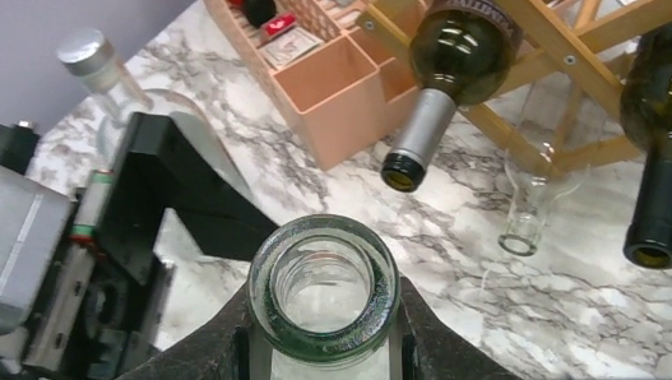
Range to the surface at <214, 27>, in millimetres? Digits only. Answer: 728
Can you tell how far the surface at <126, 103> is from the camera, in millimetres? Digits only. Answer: 396
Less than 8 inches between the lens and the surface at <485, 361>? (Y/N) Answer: Y
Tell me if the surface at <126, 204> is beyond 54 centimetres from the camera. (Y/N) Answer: N
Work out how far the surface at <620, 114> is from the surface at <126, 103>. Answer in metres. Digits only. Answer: 0.337
